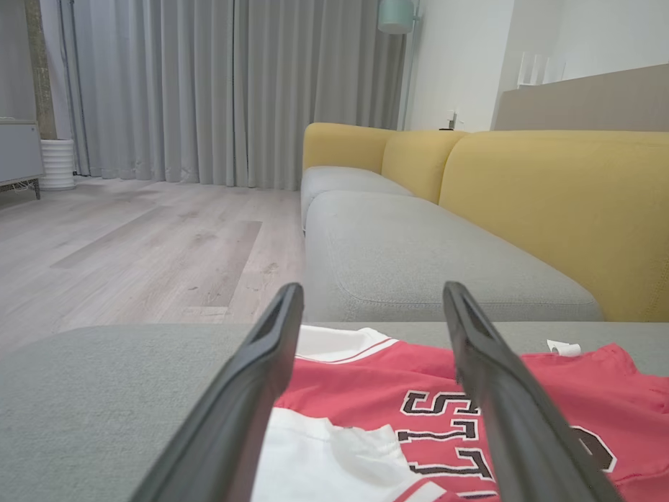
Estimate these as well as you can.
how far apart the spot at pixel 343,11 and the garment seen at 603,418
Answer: 375.6 cm
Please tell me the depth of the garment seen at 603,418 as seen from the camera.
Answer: 25.3 cm
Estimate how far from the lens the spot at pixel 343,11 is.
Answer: 322.9 cm
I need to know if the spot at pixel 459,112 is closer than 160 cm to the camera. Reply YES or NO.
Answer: NO
